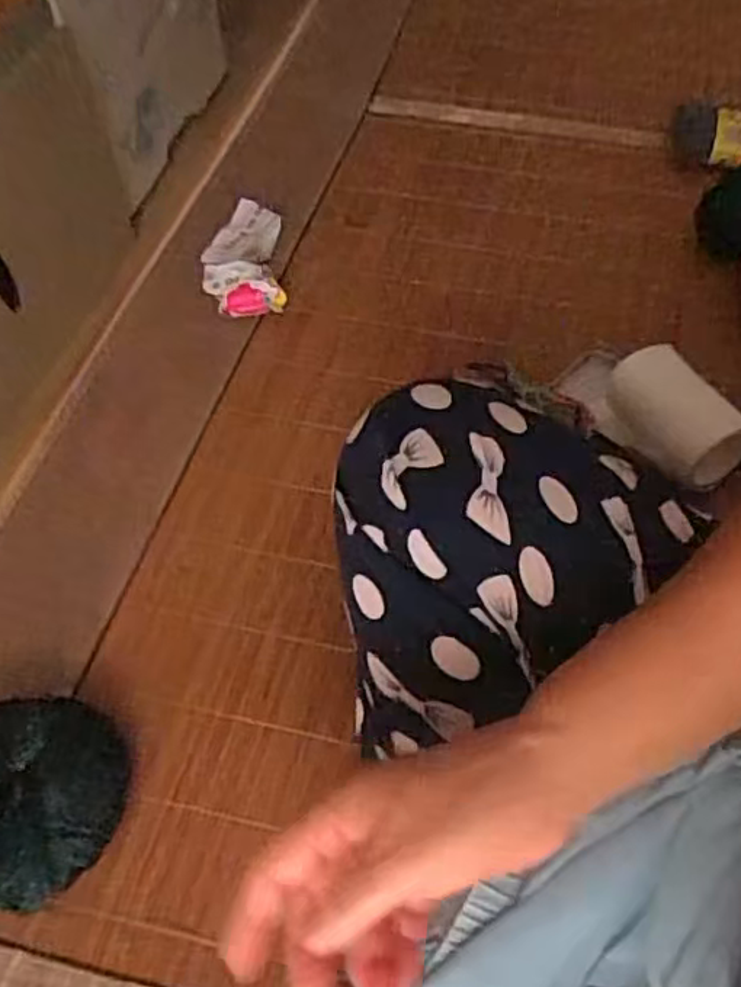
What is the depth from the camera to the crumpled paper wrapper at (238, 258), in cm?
69.9
